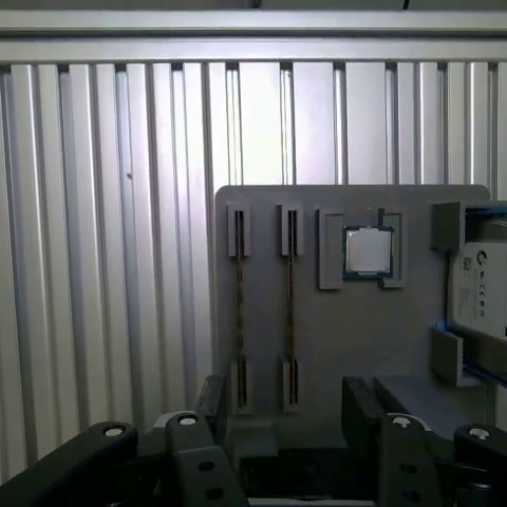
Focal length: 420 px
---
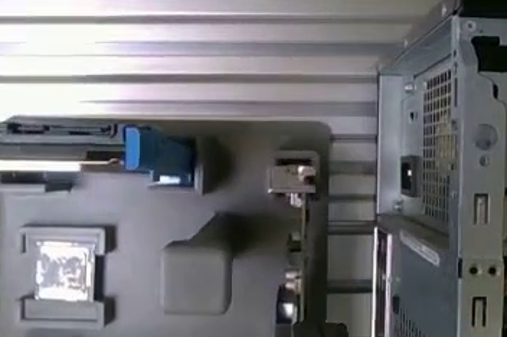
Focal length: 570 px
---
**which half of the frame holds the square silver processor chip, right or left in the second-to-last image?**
Right.

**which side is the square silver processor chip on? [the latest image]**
Left.

